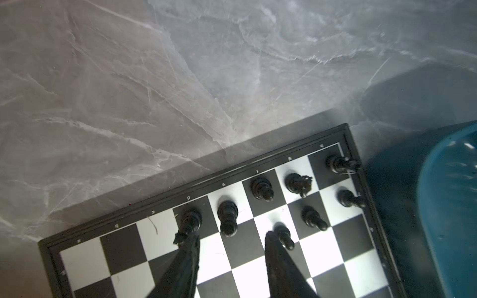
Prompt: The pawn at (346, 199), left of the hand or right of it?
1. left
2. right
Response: 2

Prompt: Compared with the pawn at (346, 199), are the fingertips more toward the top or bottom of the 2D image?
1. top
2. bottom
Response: 2

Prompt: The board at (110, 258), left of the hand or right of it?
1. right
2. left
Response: 2

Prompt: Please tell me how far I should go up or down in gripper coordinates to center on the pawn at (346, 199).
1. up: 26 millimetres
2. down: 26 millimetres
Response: 2

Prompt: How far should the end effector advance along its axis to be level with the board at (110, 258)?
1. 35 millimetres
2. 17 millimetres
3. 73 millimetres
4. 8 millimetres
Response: 1

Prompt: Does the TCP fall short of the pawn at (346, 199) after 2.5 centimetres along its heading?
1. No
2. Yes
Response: 2

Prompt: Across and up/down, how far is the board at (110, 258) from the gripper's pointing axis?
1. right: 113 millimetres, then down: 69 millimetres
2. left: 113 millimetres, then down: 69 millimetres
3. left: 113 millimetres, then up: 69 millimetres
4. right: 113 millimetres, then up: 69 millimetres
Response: 2

